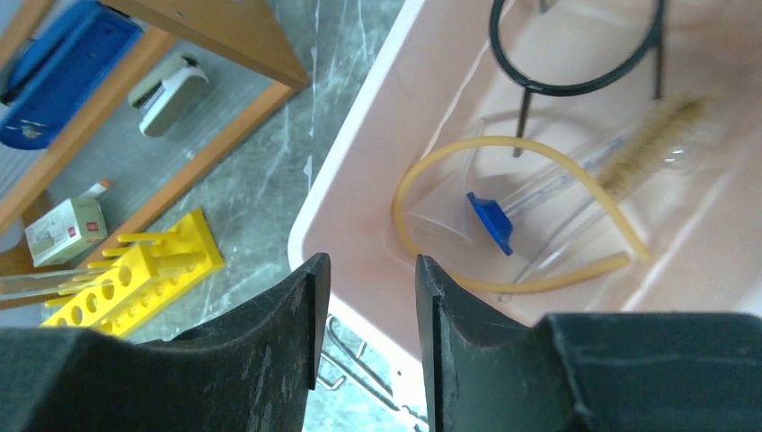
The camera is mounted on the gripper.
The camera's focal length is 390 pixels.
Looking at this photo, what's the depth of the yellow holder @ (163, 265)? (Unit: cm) 40.2 centimeters
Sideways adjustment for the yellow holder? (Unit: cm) left by 22.8 centimeters
